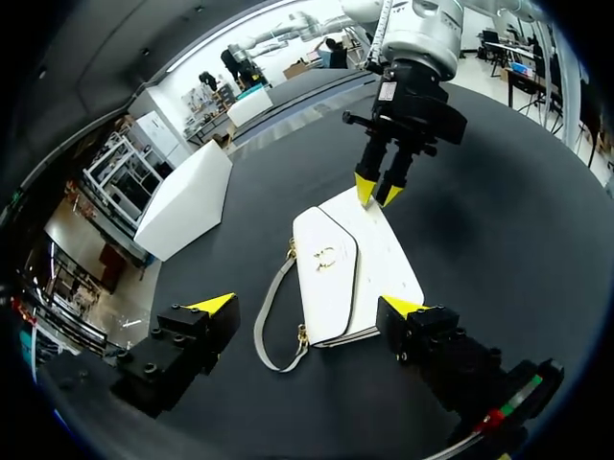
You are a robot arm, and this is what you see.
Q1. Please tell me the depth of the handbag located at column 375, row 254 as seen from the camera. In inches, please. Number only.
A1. 8.9

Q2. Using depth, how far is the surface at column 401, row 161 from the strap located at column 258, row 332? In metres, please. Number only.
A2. 0.321

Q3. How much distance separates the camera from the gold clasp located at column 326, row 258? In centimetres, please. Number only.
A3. 25.0

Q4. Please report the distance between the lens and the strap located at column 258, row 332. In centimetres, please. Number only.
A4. 28.3

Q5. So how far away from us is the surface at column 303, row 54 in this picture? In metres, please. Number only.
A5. 3.701

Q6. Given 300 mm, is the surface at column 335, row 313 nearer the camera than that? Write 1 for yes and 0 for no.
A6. 1

